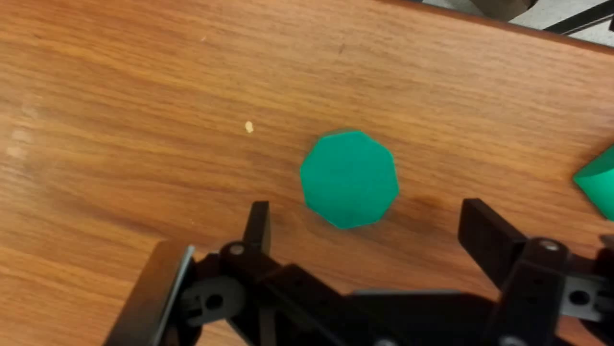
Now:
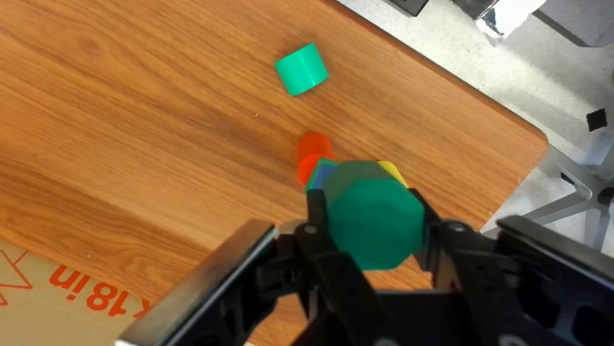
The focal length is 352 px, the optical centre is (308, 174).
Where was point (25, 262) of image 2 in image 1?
out of view
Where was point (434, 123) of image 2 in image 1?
out of view
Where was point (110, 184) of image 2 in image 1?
out of view
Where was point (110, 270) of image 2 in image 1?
out of view
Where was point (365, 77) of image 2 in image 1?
out of view
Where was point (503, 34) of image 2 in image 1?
out of view
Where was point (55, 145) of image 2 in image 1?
out of view
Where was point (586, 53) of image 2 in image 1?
out of view
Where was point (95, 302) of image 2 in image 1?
out of view
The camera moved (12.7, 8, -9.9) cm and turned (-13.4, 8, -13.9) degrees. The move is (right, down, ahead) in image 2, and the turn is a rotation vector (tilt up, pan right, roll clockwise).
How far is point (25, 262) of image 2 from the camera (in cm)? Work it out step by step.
In image 1: out of view, so can't triangulate
Depth ≈ 36.8 cm
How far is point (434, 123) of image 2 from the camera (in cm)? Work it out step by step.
In image 1: out of view, so can't triangulate
Depth ≈ 32.2 cm
